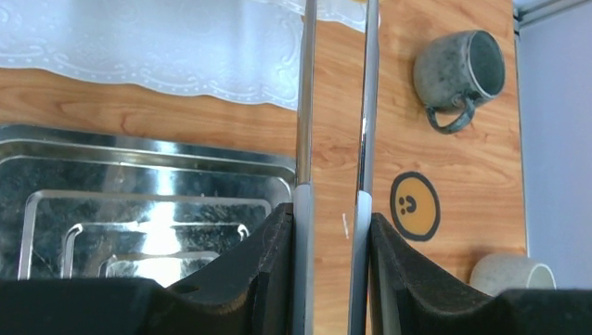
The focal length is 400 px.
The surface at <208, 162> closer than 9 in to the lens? no
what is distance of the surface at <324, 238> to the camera 39.7 cm
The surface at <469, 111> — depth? 42.6 cm
